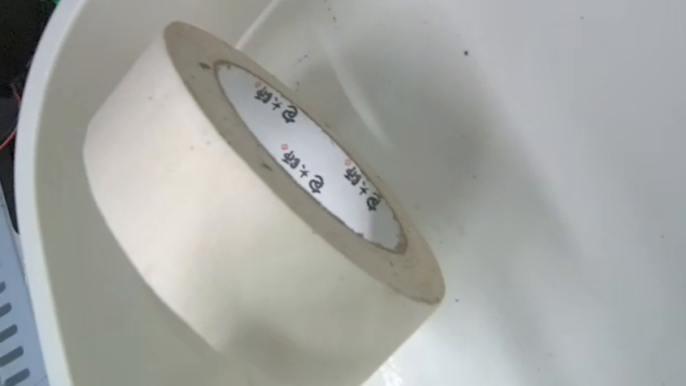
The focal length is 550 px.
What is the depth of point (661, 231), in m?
0.19
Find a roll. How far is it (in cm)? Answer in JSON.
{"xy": [259, 225], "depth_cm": 12.5}
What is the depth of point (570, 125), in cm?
20.5
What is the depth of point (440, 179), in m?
0.22
